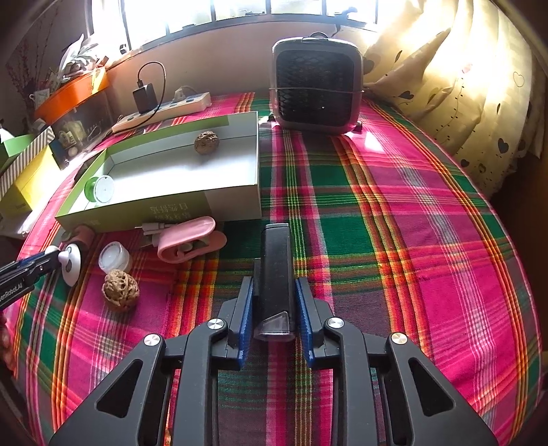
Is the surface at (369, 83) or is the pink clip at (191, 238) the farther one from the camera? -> The surface at (369, 83) is the more distant one.
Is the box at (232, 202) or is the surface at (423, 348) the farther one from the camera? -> The box at (232, 202) is the more distant one.
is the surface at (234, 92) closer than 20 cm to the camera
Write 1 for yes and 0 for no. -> 0
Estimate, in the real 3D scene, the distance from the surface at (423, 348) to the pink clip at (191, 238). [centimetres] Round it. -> 16 cm or so.
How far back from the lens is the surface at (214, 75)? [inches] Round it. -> About 17 in.
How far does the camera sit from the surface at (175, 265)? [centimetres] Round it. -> The depth is 14 cm.
